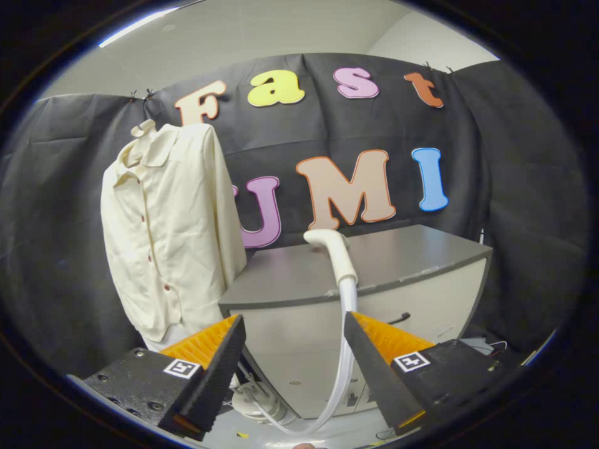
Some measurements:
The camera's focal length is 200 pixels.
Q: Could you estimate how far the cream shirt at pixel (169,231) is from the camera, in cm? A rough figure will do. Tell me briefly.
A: From the lens, the cream shirt at pixel (169,231) is about 36 cm away.
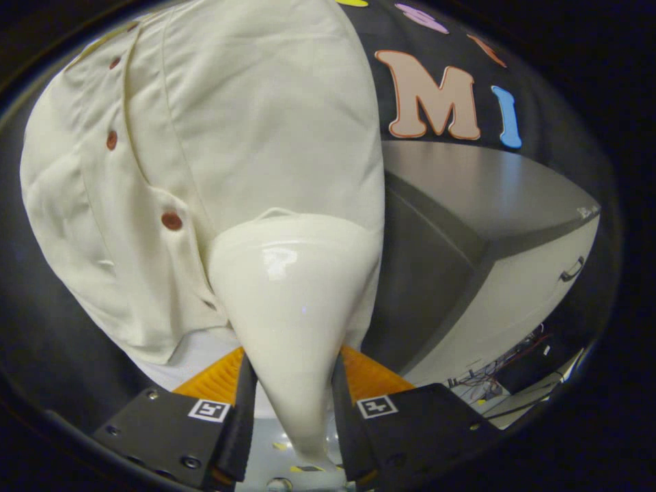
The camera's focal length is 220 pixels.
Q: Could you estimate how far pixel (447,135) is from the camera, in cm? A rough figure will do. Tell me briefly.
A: From the lens, pixel (447,135) is about 42 cm away.
